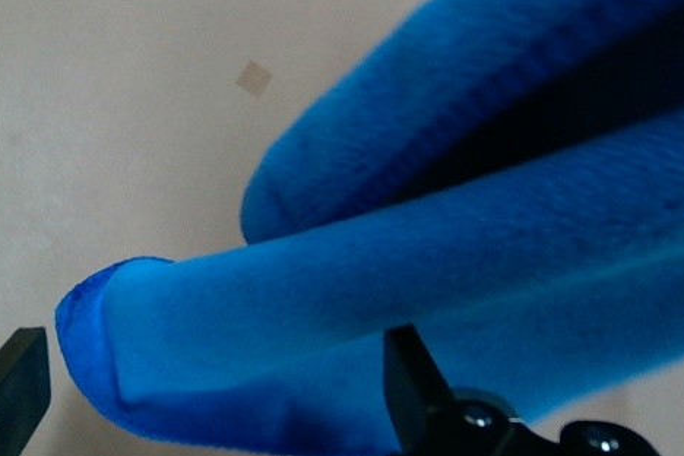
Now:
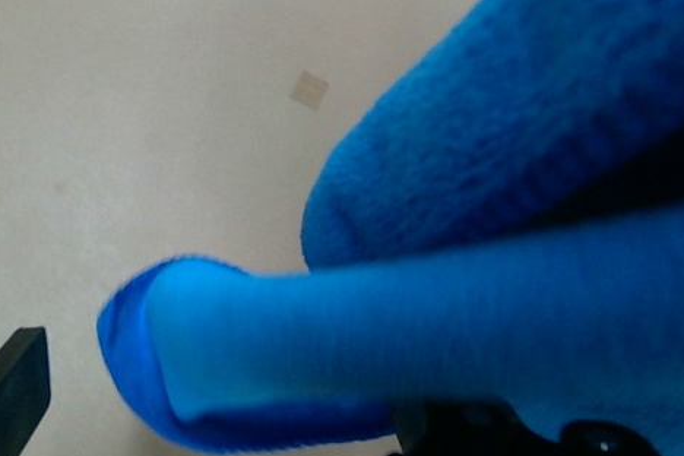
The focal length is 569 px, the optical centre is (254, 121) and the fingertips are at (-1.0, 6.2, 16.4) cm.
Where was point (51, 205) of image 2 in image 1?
[5, 154]
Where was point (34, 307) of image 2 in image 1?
out of view
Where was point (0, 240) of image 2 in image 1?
out of view
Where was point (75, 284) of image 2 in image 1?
[20, 228]
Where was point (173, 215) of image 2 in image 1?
[117, 176]
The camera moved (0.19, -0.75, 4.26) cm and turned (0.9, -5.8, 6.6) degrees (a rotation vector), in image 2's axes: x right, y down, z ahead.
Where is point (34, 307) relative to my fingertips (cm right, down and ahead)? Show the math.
In image 1: out of view, so can't triangulate
Estimated depth ~ 34.0 cm
Right of the camera ~ -13.3 cm
Down from the camera ~ 11.2 cm
From the fingertips = (right, down, depth) - fingertips = (-13.3, 11.2, 34.0) - (-1.0, 6.2, 16.4) = (-12.3, 5.0, 17.6) cm
Between the fingers? no
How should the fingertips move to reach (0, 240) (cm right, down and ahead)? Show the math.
In image 1: out of view, so can't triangulate
Estimated depth ~ 35.4 cm
Right of the camera = (x - centre x) * depth / focal length = (0 - 254) * 35.4 / 569 = -15.8 cm
Down from the camera = (y - centre y) * depth / focal length = (240 - 121) * 35.4 / 569 = 7.4 cm
From the fingertips = (right, down, depth) - fingertips = (-15.8, 7.4, 35.4) - (-1.0, 6.2, 16.4) = (-14.8, 1.2, 19.0) cm
Between the fingers? no
